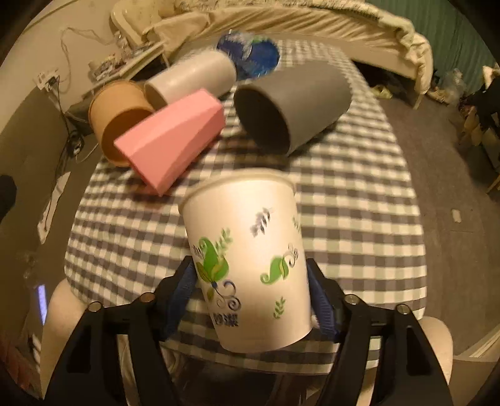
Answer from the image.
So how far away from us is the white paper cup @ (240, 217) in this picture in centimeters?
The depth is 8.0 cm.
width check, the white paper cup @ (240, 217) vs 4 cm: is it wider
yes
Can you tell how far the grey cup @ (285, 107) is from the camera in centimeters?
The camera is 11.6 cm from the grey cup @ (285, 107).
